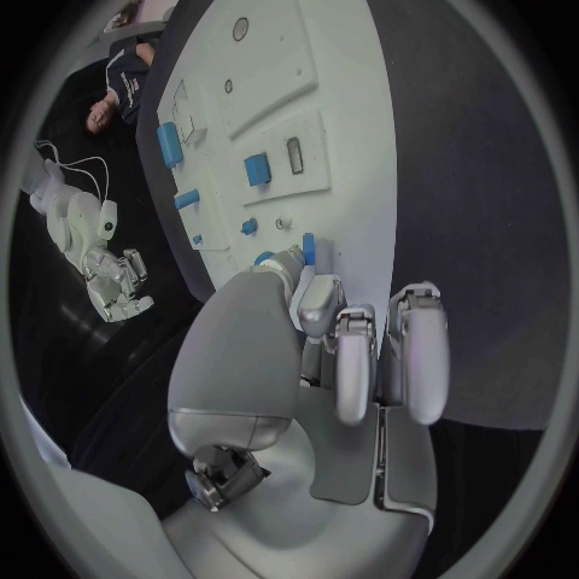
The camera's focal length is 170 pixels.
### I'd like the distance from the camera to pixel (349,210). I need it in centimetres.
Approximately 12.6 centimetres.

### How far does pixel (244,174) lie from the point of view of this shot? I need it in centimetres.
Approximately 16.0 centimetres.

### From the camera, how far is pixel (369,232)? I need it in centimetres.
Approximately 12.4 centimetres.

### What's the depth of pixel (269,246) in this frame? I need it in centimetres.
Approximately 20.5 centimetres.

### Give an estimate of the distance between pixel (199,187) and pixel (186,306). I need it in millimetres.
Approximately 978 millimetres.

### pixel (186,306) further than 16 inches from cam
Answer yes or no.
Yes.

